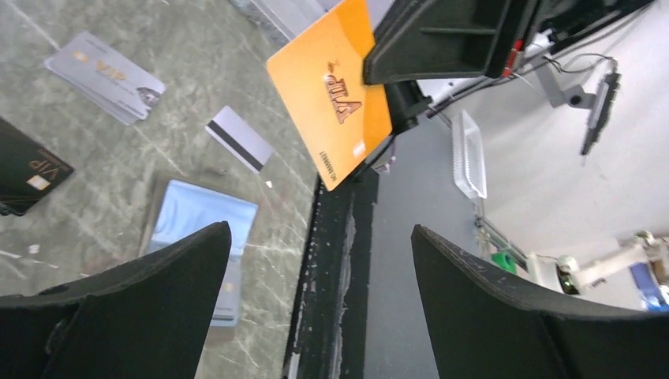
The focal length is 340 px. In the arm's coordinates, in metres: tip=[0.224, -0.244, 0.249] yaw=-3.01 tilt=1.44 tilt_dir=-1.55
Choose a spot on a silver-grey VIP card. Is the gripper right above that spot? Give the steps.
Silver-grey VIP card: pixel (87, 61)
Going straight down, the gripper lands at: (152, 306)
Offset right in the picture: about -0.122 m
Offset up in the picture: about 0.213 m
Picture right, in the arm's axes = (cos(yaw), sin(yaw)) = (cos(-3.01), sin(-3.01)) = (-0.991, -0.131)
Picture up, in the arm's axes = (-sin(yaw), cos(yaw)) = (0.131, -0.991)
Move = offset right * picture right + offset up * picture up = -0.122 * (-0.991, -0.131) + 0.213 * (0.131, -0.991) = (0.149, -0.195) m
Target = tip + move = (0.224, -0.244) + (0.149, -0.195) = (0.373, -0.439) m
Length of the move = sqrt(0.149^2 + (-0.195)^2) = 0.245 m
Lined up (within 0.02 m)? 0.245 >= 0.02, so no
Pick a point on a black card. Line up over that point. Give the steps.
Black card: pixel (33, 170)
Going straight down, the gripper lands at: (152, 306)
Offset right in the picture: about -0.118 m
Offset up in the picture: about 0.088 m
Picture right, in the arm's axes = (cos(yaw), sin(yaw)) = (cos(-3.01), sin(-3.01)) = (-0.991, -0.131)
Picture up, in the arm's axes = (-sin(yaw), cos(yaw)) = (0.131, -0.991)
Move = offset right * picture right + offset up * picture up = -0.118 * (-0.991, -0.131) + 0.088 * (0.131, -0.991) = (0.128, -0.072) m
Target = tip + move = (0.224, -0.244) + (0.128, -0.072) = (0.352, -0.316) m
Length of the move = sqrt(0.128^2 + (-0.072)^2) = 0.147 m
Lined up to begin with (within 0.02 m)? 0.147 >= 0.02, so no
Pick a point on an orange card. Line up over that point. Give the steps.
Orange card: pixel (338, 106)
Going straight down, the gripper lands at: (152, 306)
Offset right in the picture: about -0.007 m, after correcting for the viewing angle (in raw pixels, the point is right of the landing spot)
Offset up in the picture: about 0.055 m
Picture right, in the arm's axes = (cos(yaw), sin(yaw)) = (cos(-3.01), sin(-3.01)) = (-0.991, -0.131)
Picture up, in the arm's axes = (-sin(yaw), cos(yaw)) = (0.131, -0.991)
Move = offset right * picture right + offset up * picture up = -0.007 * (-0.991, -0.131) + 0.055 * (0.131, -0.991) = (0.014, -0.054) m
Target = tip + move = (0.224, -0.244) + (0.014, -0.054) = (0.238, -0.298) m
Length of the move = sqrt(0.014^2 + (-0.054)^2) = 0.056 m
Lined up to begin with (within 0.02 m)? 0.056 >= 0.02, so no
